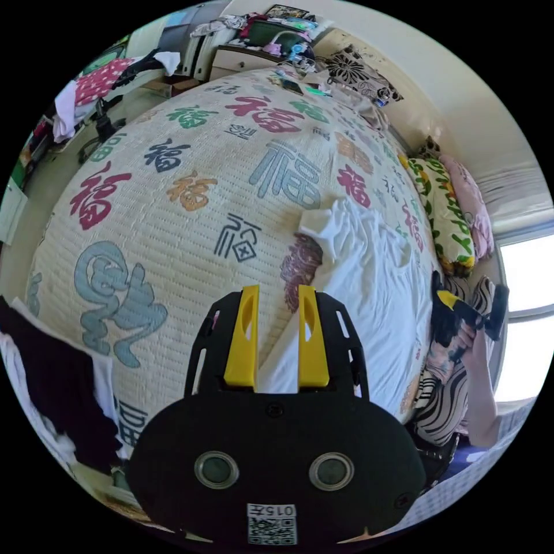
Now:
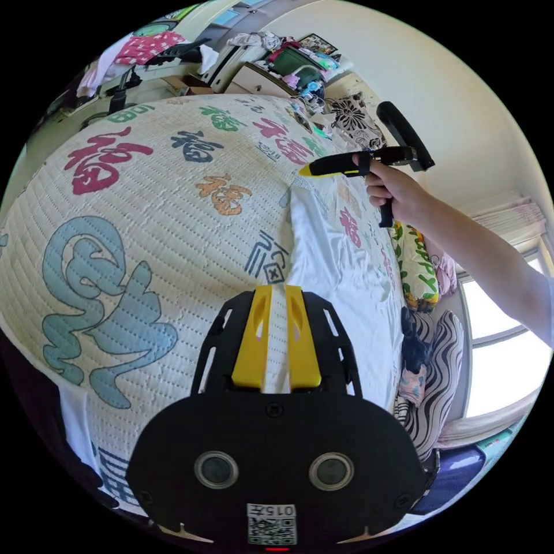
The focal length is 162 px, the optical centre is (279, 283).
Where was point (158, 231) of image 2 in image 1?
[144, 239]
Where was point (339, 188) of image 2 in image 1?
[339, 145]
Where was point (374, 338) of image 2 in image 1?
[387, 307]
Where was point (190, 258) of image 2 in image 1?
[169, 253]
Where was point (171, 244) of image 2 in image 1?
[153, 246]
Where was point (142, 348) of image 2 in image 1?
[145, 323]
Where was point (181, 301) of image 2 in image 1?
[167, 286]
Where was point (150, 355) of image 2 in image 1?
[150, 327]
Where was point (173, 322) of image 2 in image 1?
[163, 302]
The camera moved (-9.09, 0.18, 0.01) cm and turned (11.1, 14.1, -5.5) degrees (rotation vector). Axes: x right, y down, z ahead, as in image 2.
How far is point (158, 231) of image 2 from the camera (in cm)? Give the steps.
In image 1: (144, 239)
Lens distortion: too large to triangulate
Depth ≈ 12.5 cm
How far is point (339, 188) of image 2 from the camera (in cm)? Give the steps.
In image 1: (339, 145)
Lens distortion: too large to triangulate
Depth ≈ 47.2 cm
